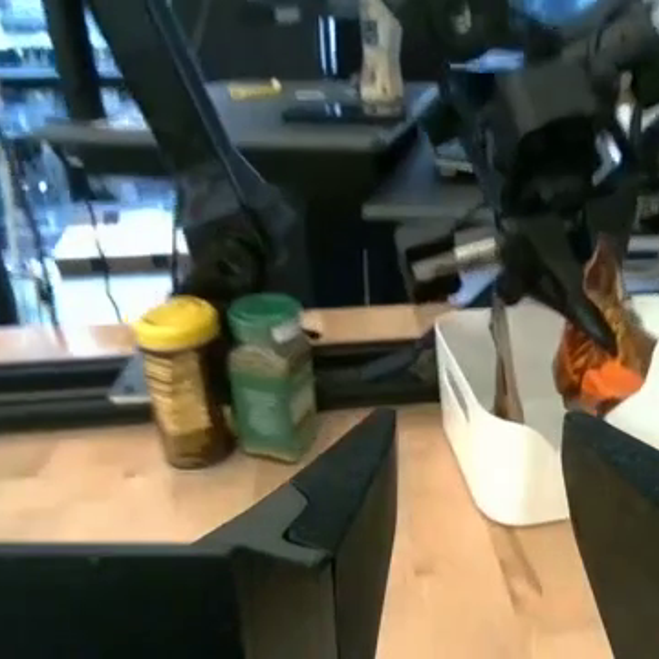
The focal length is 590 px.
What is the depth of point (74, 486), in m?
0.380
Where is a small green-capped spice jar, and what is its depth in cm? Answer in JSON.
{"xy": [270, 359], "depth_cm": 36.6}
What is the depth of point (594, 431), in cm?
9.5
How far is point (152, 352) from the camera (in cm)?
35.0
